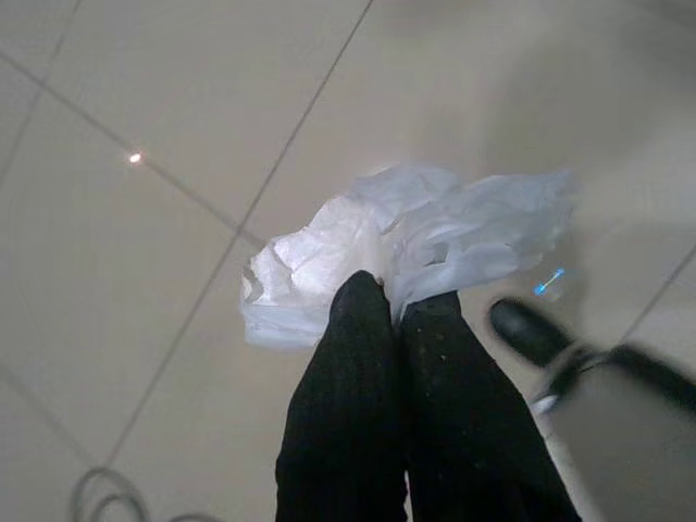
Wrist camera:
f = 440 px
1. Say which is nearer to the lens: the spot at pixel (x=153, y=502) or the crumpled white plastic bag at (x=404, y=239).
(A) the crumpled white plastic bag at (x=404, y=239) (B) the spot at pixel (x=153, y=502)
A
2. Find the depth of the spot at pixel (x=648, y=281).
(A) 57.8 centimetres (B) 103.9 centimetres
A
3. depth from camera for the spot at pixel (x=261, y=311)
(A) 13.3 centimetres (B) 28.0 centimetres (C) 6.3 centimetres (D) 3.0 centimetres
A
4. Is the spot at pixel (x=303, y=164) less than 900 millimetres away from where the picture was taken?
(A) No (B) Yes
B
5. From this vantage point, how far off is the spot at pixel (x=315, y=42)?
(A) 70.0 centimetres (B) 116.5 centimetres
A
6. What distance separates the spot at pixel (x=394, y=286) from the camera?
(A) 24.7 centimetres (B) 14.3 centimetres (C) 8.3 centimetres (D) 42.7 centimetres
C
